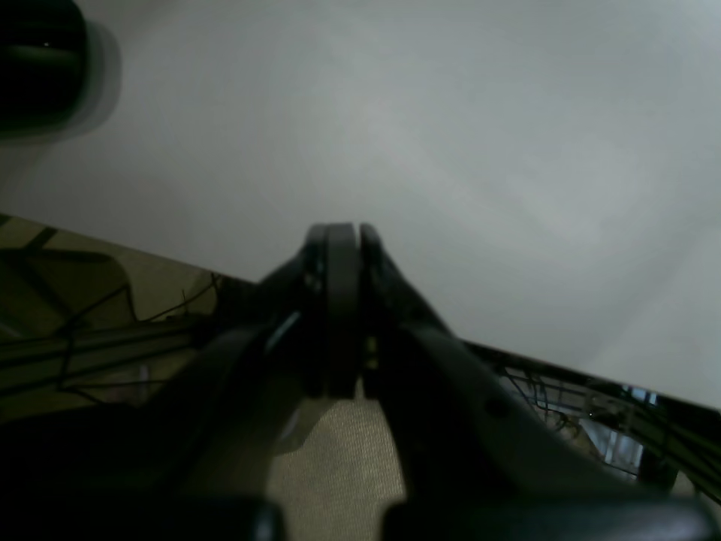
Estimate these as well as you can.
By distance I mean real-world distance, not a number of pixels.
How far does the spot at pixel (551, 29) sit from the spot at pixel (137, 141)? 21 centimeters
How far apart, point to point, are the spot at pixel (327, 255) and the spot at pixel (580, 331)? 13 centimeters
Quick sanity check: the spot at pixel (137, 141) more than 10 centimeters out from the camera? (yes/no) Yes
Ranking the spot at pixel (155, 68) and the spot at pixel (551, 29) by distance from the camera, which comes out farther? The spot at pixel (155, 68)
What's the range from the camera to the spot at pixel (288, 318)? 8 centimeters
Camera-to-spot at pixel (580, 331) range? 17 centimeters
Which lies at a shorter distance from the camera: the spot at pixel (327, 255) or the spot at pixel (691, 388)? The spot at pixel (327, 255)
